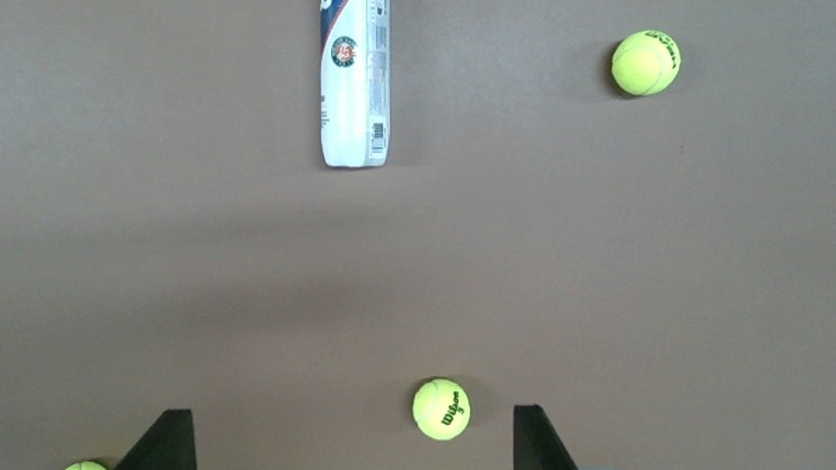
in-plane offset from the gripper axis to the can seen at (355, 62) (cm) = left by 2.1; up by 16.9
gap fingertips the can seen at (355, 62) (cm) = 43.9
